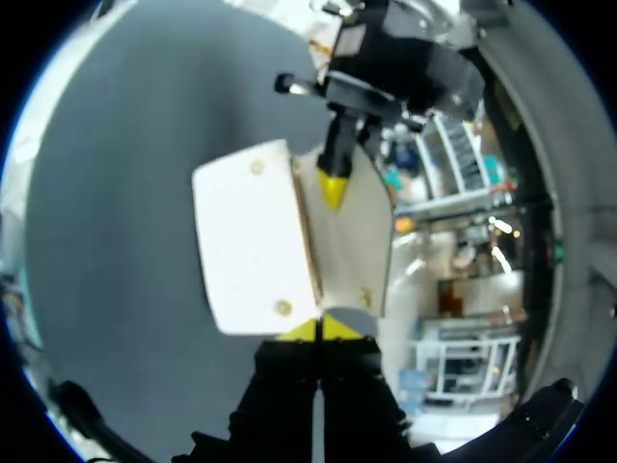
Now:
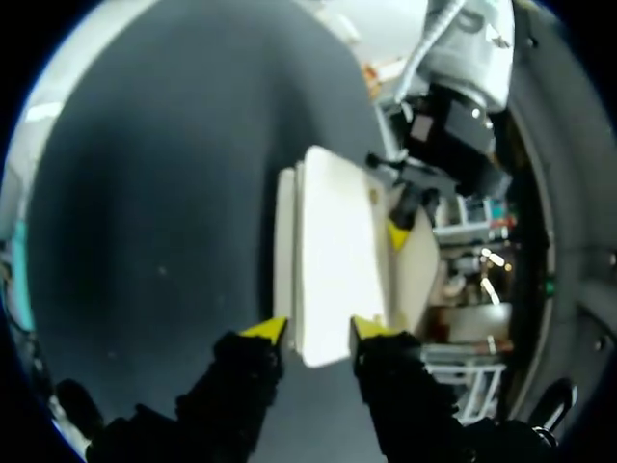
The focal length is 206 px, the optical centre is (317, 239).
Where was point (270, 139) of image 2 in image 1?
[169, 147]
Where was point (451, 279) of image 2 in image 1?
[461, 250]
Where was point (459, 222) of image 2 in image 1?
[457, 191]
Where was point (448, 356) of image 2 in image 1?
[462, 330]
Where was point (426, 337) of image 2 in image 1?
[439, 312]
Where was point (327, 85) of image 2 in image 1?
[248, 75]
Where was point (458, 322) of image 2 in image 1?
[471, 294]
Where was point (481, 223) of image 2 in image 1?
[480, 190]
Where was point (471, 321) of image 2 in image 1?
[485, 292]
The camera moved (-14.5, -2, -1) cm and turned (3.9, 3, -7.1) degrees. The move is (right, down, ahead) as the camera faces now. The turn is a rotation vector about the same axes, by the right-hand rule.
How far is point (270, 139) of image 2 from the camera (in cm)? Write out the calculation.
Match in image 1: (169, 147)
Lens distortion: too large to triangulate
Depth ~ 21.8 cm
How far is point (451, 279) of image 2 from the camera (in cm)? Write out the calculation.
Match in image 1: (461, 250)
Lens distortion: too large to triangulate
Depth ~ 348.5 cm
